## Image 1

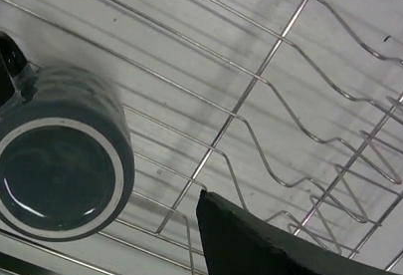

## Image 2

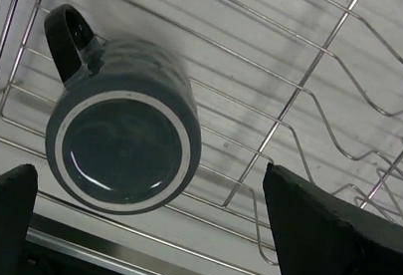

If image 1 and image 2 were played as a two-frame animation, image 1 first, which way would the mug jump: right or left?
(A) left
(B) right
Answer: B
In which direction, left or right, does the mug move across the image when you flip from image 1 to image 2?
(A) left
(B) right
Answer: B
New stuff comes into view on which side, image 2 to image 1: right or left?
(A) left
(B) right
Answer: B
